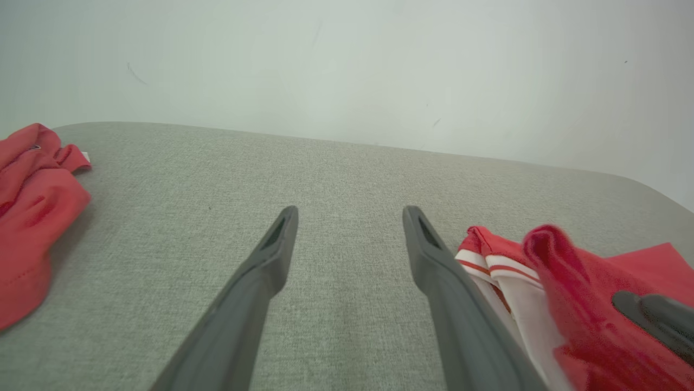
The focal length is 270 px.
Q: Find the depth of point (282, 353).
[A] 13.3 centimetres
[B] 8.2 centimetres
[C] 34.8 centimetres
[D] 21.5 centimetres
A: [A]
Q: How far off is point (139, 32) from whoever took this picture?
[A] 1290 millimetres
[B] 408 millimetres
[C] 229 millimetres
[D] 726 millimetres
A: [B]
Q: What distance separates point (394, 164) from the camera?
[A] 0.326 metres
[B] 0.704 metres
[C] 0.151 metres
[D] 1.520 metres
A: [A]
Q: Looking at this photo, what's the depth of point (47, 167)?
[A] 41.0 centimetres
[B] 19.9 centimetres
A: [B]
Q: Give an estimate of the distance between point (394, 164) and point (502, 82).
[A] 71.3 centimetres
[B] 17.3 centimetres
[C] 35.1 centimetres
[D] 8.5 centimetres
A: [C]
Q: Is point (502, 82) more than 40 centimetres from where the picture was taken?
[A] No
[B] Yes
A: [B]
